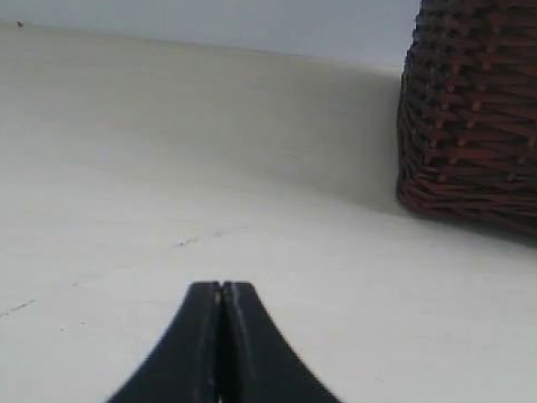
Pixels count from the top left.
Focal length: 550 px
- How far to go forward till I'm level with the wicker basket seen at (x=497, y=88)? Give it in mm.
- It's 270 mm.
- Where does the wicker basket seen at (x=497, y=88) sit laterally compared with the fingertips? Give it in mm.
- Roughly 185 mm to the right.
